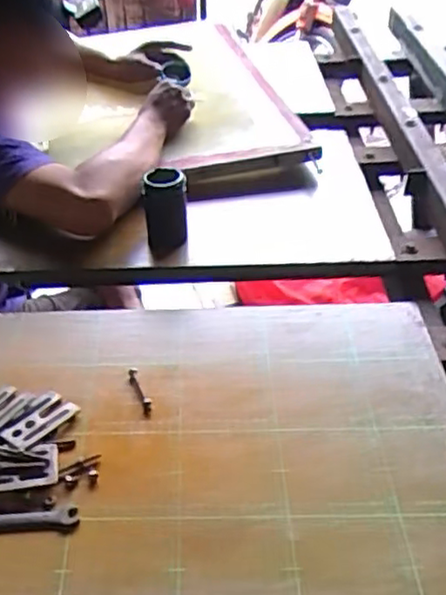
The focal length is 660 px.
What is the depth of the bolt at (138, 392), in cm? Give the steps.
Endpoints: (129, 368), (150, 415)
Real size: about 5.7 cm
Size in pixels = sqrt((150 - 129)^2 + (415 - 368)^2) = 51 px
Depth = focal length * real size / size in pixels = 660 * 5.7 / 51 = 73.8 cm
